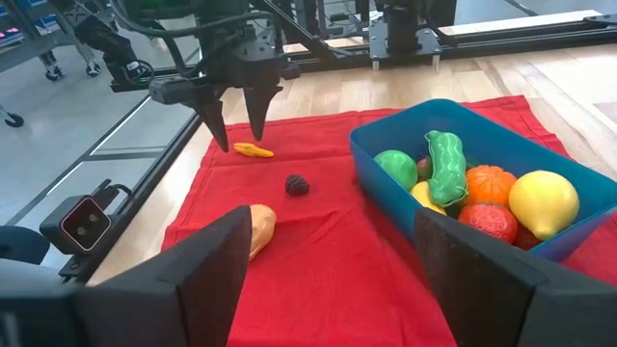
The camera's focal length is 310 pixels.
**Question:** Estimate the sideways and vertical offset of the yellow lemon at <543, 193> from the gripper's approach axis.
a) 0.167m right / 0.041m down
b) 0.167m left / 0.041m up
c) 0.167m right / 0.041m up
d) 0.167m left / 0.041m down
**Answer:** a) 0.167m right / 0.041m down

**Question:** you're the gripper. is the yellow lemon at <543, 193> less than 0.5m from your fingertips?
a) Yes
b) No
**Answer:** a) Yes

